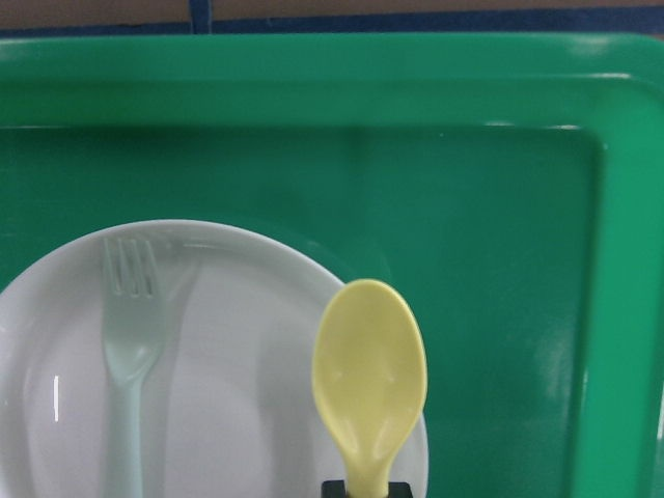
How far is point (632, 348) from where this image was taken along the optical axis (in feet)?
0.60

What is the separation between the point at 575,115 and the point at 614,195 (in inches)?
1.36

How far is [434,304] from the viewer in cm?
19.7

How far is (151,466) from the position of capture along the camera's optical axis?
20.8 centimetres

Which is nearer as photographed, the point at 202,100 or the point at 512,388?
the point at 202,100

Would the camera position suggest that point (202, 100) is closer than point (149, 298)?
Yes

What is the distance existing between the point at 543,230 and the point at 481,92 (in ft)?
0.20

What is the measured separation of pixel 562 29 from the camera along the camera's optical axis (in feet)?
0.59

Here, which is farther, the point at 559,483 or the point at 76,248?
the point at 559,483

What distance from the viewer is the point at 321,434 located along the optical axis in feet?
0.66

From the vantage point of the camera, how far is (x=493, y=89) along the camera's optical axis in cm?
16.5

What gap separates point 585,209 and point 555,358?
62mm

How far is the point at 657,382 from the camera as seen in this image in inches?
7.08

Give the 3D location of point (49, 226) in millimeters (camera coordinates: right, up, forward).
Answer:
(-118, 10, 201)

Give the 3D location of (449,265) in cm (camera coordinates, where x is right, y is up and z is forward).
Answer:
(4.8, -0.6, 19.5)

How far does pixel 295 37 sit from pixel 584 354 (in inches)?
6.46

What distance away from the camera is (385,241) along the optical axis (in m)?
0.20

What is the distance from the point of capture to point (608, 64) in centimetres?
15.2

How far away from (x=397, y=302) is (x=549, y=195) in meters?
0.09

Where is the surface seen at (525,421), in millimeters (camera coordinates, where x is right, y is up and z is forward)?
(81, -72, 202)

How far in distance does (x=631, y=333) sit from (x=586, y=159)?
69mm
